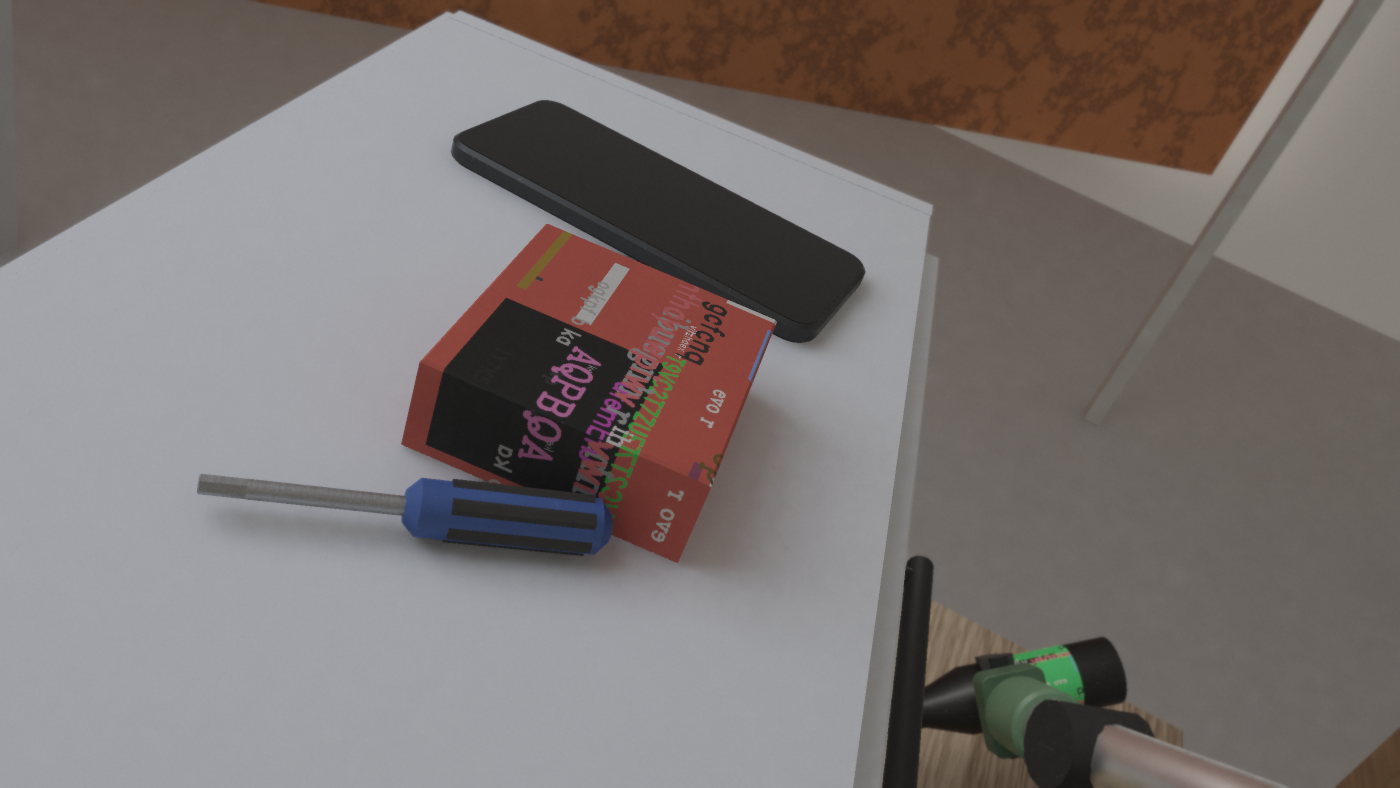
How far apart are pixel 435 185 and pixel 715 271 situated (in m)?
0.103

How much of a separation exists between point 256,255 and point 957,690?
806mm

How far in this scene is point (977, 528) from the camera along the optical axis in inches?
101.52

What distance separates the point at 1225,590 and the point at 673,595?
2.763 metres

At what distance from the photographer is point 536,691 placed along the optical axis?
0.799ft

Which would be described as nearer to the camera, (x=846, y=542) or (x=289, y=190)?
(x=846, y=542)

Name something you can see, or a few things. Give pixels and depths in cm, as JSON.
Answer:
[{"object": "box", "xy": [592, 385], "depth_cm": 28.8}, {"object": "phone", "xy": [663, 214], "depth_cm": 42.1}]

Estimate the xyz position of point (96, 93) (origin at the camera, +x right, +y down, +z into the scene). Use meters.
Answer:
(-1.507, -0.750, 2.835)

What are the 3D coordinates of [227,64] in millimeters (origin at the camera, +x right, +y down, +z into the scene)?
(-1322, -922, 3177)

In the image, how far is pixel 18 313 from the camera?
284 mm

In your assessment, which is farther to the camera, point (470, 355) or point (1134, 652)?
point (1134, 652)

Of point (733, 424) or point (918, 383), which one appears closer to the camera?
point (733, 424)

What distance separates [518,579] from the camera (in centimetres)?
26.7

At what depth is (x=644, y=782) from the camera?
23.4 cm

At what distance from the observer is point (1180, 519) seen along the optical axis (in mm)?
2893

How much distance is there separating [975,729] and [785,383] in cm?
71.9

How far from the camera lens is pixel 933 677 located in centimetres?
121.8

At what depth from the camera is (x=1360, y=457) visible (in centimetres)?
352.9
